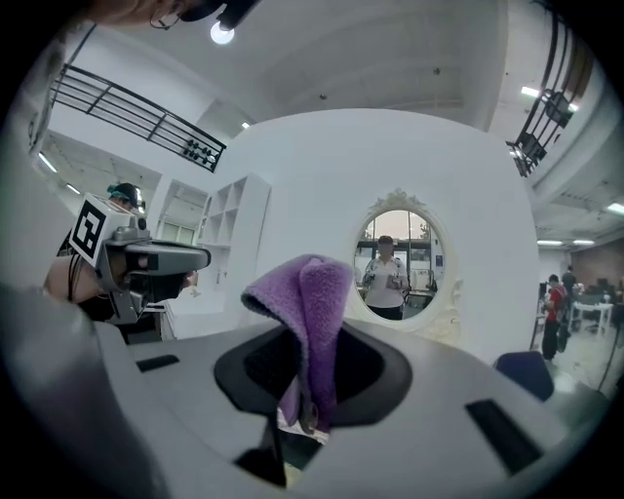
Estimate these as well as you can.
When the surface at (212, 159) and the surface at (231, 286) are compared by distance to the camera, the closer is the surface at (231, 286).
From the camera's viewpoint, the closer of the surface at (220, 129) and the surface at (386, 284) is the surface at (386, 284).
From the look of it, the surface at (231, 179) is 184.6 cm from the camera.
The camera is separated from the surface at (350, 146) by 92.2 cm.
The range from the camera to the surface at (373, 238) is 75.5 cm.
The distance separating the surface at (231, 179) and the surface at (350, 146) is roughly 173.4 cm.
